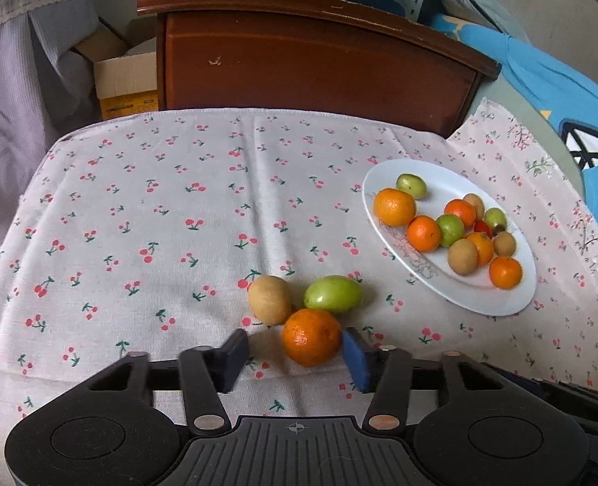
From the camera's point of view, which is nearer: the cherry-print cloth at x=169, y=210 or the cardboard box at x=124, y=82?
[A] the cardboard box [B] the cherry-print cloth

B

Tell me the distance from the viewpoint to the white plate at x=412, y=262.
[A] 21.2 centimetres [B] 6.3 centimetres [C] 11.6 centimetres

A

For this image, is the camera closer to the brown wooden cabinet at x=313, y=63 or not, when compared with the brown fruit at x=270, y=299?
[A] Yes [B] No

B

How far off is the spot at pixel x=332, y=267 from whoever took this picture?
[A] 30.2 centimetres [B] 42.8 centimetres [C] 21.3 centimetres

C

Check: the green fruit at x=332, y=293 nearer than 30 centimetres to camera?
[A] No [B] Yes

B

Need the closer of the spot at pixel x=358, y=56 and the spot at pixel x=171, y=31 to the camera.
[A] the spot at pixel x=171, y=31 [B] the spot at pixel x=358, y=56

A

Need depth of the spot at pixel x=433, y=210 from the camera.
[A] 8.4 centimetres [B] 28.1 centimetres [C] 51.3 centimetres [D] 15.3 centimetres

B

